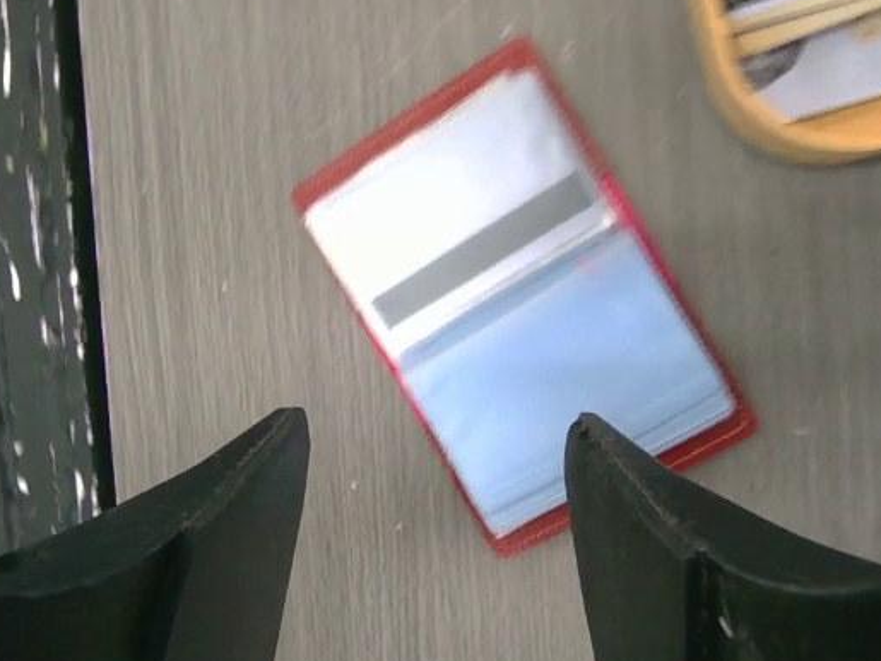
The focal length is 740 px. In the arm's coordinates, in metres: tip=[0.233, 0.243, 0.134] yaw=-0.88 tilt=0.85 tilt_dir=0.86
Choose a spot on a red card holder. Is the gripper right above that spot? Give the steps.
Red card holder: at (512, 59)
Spot straight below the gripper: (498, 377)
Offset right in the picture ≈ 0.004 m
Offset up in the picture ≈ 0.111 m
Picture right, in the arm's axes = (cos(yaw), sin(yaw)) = (cos(-0.88), sin(-0.88)) = (0.637, -0.771)
Picture up, in the arm's axes = (-sin(yaw), cos(yaw)) = (0.771, 0.637)
Move = offset right · picture right + offset up · picture up = 0.004 · (0.637, -0.771) + 0.111 · (0.771, 0.637) = (0.088, 0.068) m
New position = tip + move = (0.233, 0.243) + (0.088, 0.068) = (0.321, 0.311) m
Length of the move = √(0.088² + 0.068²) = 0.111 m
Lined up (within 0.02 m)? 0.111 ≥ 0.02, so no
